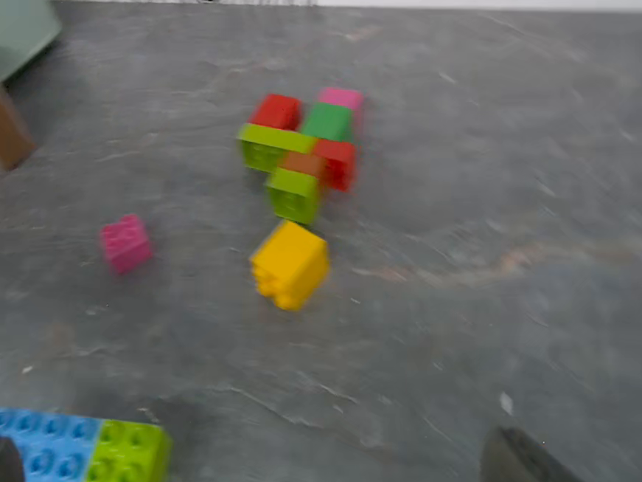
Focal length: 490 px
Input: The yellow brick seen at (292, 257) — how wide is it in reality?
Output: 44 mm
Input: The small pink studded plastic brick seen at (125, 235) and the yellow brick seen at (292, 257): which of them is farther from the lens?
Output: The small pink studded plastic brick
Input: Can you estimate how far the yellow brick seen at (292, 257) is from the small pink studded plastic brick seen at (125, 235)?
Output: 134 mm
